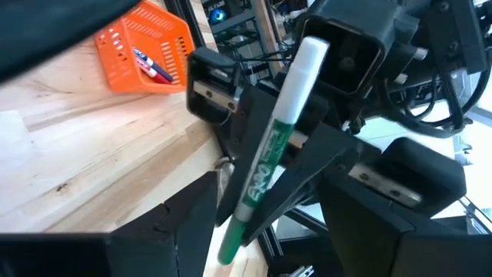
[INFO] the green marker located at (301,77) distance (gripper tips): 47 mm.
